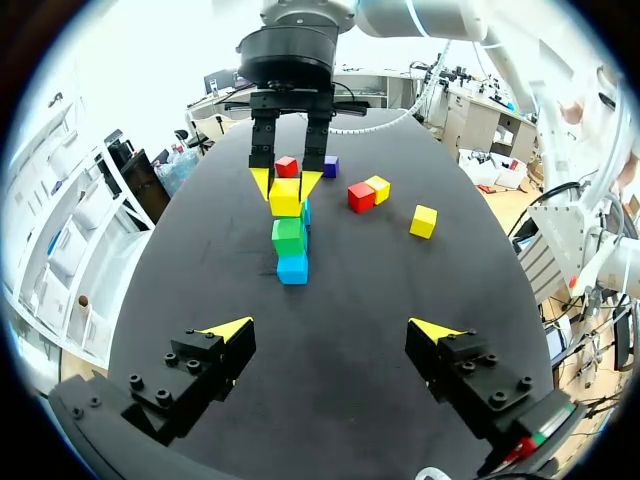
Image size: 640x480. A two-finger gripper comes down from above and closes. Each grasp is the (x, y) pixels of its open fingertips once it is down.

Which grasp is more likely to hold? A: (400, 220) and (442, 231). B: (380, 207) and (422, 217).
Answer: A

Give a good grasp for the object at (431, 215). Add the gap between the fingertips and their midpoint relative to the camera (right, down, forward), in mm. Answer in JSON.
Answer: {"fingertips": [[405, 220], [438, 231]], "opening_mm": 52, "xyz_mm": [133, -27, 283]}

